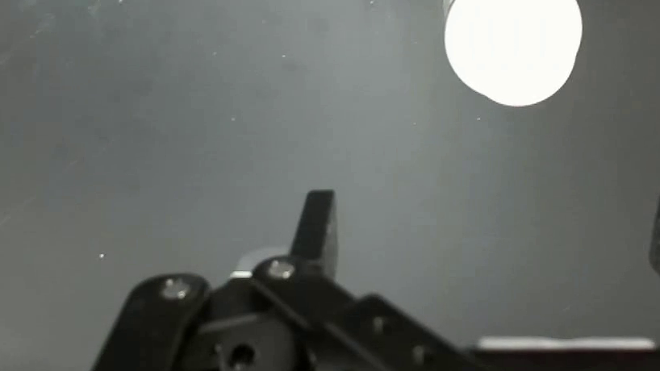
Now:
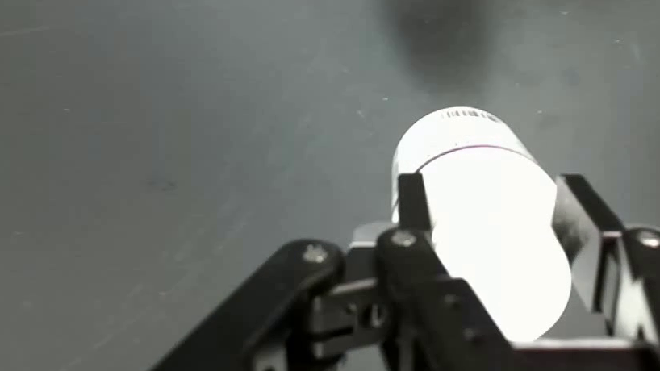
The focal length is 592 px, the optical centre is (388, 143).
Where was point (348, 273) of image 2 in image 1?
on the gripper
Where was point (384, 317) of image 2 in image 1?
on the gripper
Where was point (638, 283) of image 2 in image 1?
on the gripper
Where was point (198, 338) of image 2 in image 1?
on the gripper
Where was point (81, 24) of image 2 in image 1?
out of view
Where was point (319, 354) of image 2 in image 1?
on the gripper
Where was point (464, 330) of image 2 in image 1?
on the gripper
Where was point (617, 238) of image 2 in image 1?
on the gripper
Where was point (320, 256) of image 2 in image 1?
on the gripper
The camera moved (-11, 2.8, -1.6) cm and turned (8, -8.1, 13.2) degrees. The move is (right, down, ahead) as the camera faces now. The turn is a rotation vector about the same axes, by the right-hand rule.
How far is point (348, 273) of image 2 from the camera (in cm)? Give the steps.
Same point in image 1: it moves with the camera, so can't triangulate
Depth by eye ≈ 12.1 cm
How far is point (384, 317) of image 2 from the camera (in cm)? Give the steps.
Same point in image 1: it moves with the camera, so can't triangulate
Depth by eye ≈ 11.9 cm
